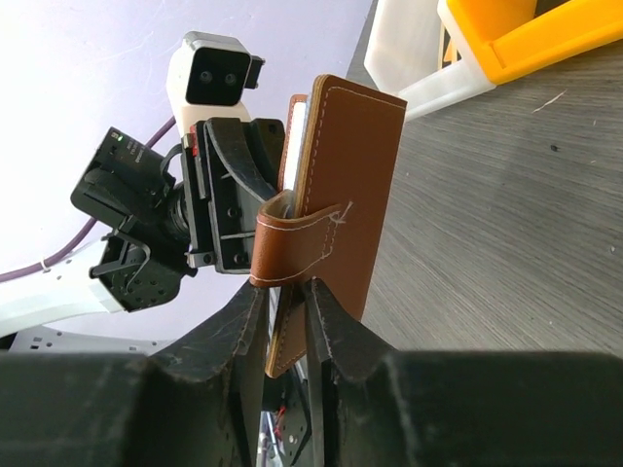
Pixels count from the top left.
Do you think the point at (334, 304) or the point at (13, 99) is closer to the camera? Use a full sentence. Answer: For the point at (334, 304) versus the point at (13, 99), closer to the camera is the point at (334, 304).
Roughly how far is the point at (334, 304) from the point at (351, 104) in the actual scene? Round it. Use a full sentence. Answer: Between the point at (334, 304) and the point at (351, 104), the distance is 6 centimetres.
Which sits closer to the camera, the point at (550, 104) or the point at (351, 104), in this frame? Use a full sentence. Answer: Between the point at (550, 104) and the point at (351, 104), the lens is nearest to the point at (351, 104).
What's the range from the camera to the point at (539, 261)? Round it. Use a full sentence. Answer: The point at (539, 261) appears at a camera distance of 27 centimetres.
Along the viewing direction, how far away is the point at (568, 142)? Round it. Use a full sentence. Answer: In camera coordinates, the point at (568, 142) has a depth of 27 centimetres.
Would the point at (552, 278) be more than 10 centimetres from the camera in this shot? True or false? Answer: true
